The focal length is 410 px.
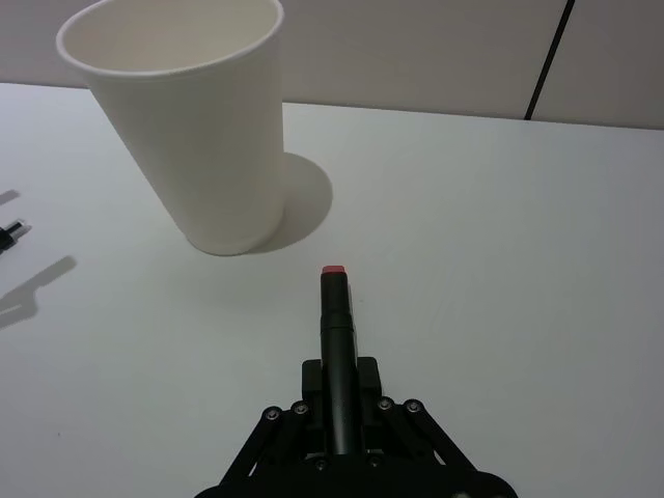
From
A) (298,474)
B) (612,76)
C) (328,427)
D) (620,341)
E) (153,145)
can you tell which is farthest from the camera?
(612,76)

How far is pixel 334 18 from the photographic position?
0.882ft

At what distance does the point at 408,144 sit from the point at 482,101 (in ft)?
0.213

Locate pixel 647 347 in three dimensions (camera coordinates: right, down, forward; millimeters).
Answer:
(148, 45, 188)

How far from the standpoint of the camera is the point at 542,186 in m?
0.247

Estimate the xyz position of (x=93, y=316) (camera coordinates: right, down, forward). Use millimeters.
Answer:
(-122, 35, 210)

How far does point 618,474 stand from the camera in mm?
159

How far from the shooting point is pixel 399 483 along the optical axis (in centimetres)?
10.3

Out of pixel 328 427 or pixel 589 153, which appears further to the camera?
pixel 589 153

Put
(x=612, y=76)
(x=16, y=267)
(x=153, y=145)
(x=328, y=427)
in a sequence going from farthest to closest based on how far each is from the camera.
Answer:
1. (x=612, y=76)
2. (x=16, y=267)
3. (x=153, y=145)
4. (x=328, y=427)

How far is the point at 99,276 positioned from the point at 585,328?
0.831 feet

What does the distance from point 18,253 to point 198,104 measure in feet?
0.564

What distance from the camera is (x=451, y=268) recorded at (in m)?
0.217

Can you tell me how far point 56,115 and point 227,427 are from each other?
29.7 centimetres

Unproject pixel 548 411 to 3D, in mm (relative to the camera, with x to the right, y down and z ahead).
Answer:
(94, 70, 174)

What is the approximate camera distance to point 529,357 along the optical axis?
0.188 metres

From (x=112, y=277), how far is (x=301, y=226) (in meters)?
0.108

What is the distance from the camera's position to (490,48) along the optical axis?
261 millimetres

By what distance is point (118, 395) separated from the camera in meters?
0.187

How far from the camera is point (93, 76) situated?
0.455ft

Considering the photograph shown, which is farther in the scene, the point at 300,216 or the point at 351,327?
the point at 300,216

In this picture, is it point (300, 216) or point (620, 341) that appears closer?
point (620, 341)

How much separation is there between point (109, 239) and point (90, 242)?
1.1 cm
